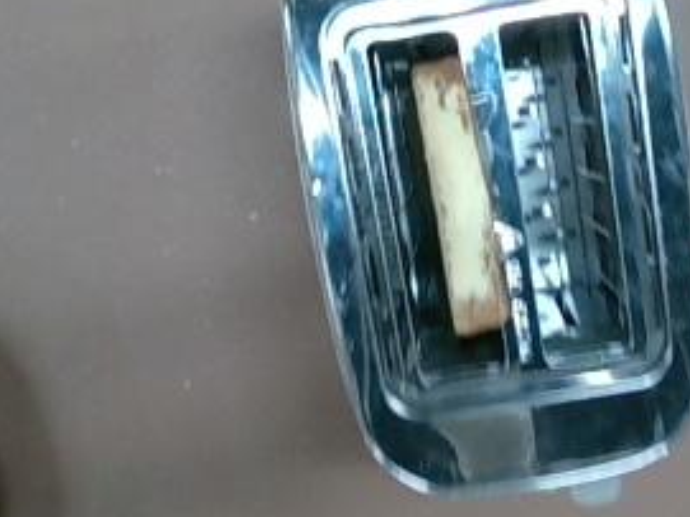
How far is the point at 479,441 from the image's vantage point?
0.404 meters

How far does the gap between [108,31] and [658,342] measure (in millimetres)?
357

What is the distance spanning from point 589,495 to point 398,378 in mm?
120

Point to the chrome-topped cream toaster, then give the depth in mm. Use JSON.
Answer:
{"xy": [505, 434], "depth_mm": 401}

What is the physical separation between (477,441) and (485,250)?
0.085 m

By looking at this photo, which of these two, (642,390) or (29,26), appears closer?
(642,390)

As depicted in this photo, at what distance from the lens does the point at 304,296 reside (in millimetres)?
588

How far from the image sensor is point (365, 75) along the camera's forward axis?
0.391m

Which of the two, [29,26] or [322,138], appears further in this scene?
[29,26]

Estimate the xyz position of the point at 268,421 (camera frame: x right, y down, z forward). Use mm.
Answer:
(-44, 98, 601)

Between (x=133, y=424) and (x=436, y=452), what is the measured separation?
10.33 inches

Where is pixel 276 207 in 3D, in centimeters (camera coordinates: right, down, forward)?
(-3.8, -2.9, 58.2)

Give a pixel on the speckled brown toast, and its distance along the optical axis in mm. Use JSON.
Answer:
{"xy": [457, 207], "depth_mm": 370}

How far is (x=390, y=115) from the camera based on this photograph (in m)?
0.401

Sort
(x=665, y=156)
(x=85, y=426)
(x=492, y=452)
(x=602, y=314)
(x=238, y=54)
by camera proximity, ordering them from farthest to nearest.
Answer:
1. (x=85, y=426)
2. (x=238, y=54)
3. (x=602, y=314)
4. (x=492, y=452)
5. (x=665, y=156)

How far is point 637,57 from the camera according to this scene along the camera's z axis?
0.377 metres

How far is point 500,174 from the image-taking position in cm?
39.3

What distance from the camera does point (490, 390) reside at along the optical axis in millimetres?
403

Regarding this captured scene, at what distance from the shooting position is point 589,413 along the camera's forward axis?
0.396 meters
